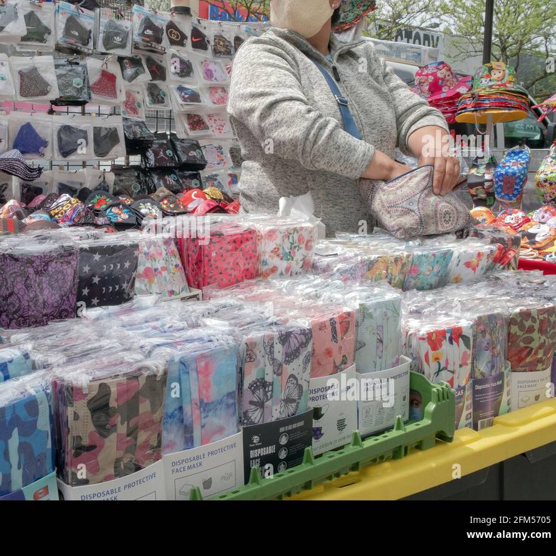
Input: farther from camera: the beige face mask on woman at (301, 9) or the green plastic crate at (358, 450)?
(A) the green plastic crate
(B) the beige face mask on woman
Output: (B) the beige face mask on woman
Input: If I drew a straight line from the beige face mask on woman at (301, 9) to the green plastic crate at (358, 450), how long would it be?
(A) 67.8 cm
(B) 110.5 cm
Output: (B) 110.5 cm
